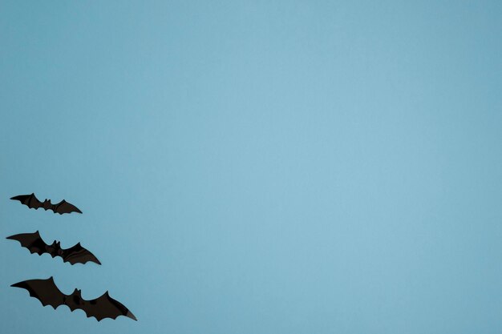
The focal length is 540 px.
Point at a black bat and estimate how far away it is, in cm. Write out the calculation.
Location: (74, 300)
Edge pixels: (13, 284), (135, 316)
Apparent span = √((135 − 13)² + (316 − 284)²) = 126 px
Actual span ≈ 11.7 cm
Depth = focal length × actual span ÷ apparent span = 540 × 11.7 ÷ 126 = 50.1 cm
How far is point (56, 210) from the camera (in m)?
0.509
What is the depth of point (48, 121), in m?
0.513
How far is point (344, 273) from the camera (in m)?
0.443
